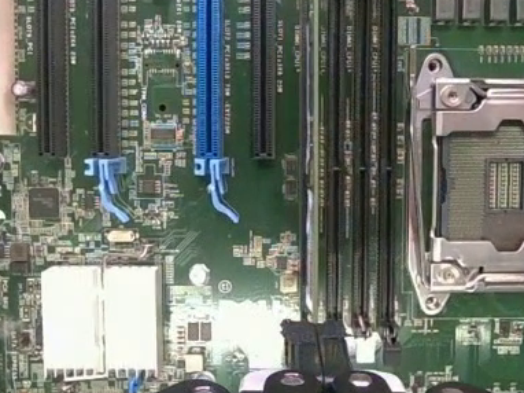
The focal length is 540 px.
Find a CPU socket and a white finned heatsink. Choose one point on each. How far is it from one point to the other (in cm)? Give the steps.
CPU socket: at (502, 184), depth ~ 21.2 cm
White finned heatsink: at (102, 318), depth ~ 20.7 cm
Offset across the image ~ 16.4 cm
Depth offset = 21.2 - 20.7 = 0.5 cm
Distance = sqrt(offset across the image**2 + depth offset**2) = sqrt(16.4**2 + 0.5**2) = 16.4 cm
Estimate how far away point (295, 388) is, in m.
0.104
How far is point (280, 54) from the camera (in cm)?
21.2
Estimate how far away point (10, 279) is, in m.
0.214
